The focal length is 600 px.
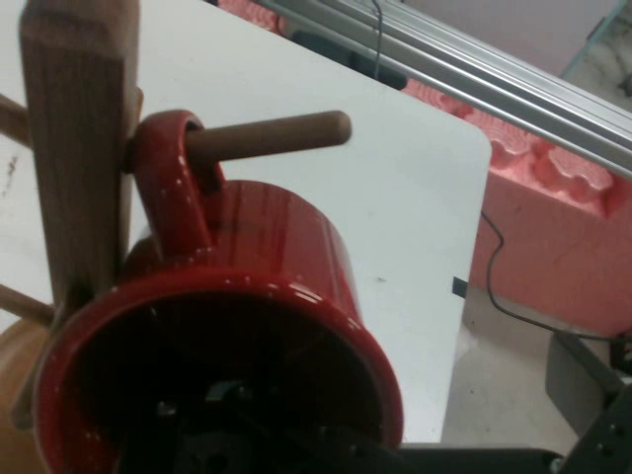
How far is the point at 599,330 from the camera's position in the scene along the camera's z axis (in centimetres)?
120.8

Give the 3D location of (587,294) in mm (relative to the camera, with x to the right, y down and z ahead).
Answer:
(510, 110, 1137)

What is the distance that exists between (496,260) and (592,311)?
0.224 m

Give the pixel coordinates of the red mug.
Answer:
(266, 296)

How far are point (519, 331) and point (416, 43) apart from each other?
0.633 meters

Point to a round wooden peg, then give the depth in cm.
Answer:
[266,136], 15.4 cm

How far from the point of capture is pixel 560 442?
3.460 feet

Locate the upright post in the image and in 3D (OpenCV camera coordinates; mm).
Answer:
(73, 148), at (-61, -22, 151)

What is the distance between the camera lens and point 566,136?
0.823 metres

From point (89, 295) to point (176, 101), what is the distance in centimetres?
36.5

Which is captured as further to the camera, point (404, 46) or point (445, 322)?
point (404, 46)

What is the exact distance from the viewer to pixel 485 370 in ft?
3.599

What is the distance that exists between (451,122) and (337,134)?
1.643ft

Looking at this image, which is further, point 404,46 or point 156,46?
point 404,46

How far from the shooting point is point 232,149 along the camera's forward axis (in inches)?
6.15

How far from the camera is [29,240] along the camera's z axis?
432 millimetres

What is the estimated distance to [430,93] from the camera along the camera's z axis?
96.9 cm

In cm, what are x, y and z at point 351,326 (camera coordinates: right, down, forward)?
(0.9, 2.3, 15.3)

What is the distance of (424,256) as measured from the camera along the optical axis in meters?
0.526
